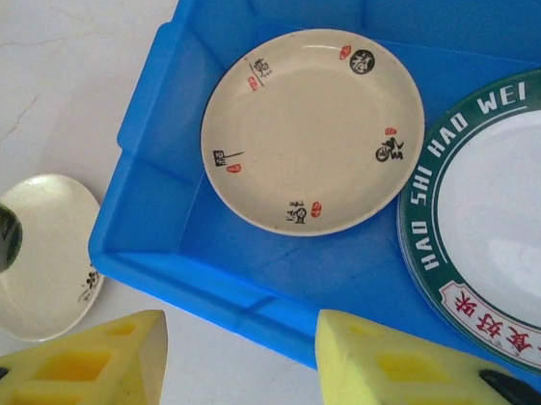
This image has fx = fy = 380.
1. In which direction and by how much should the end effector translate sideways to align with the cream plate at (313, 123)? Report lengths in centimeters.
Maybe 5.3cm to the right.
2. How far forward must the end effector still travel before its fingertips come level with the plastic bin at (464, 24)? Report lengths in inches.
The plastic bin at (464, 24): 7.8in.
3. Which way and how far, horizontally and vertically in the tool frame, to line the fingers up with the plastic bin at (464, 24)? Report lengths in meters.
Move 0.144m to the right and 0.061m up.
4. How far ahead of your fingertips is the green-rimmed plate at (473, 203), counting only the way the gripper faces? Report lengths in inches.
Roughly 5.6in ahead of the tips.
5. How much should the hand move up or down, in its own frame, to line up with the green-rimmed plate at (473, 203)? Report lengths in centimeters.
Move the gripper 4.0cm down.
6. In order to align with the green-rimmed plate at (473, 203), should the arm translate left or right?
Right!
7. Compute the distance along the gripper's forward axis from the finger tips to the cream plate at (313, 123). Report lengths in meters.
The cream plate at (313, 123): 0.198m.
